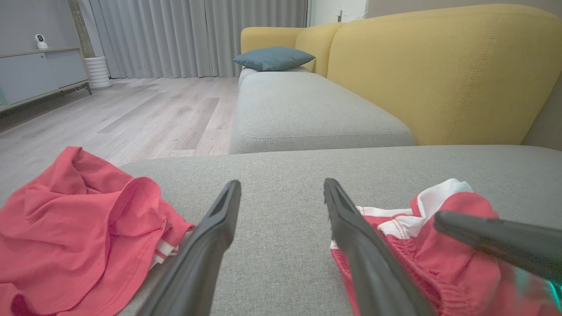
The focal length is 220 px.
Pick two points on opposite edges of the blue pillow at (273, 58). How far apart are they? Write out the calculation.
Physical size: about 63.0 cm
Edge pixels: (234, 58), (313, 58)
Size in the image = 313 - 234 = 79 px
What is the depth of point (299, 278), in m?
0.19
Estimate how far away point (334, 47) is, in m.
1.38
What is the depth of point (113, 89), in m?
2.57
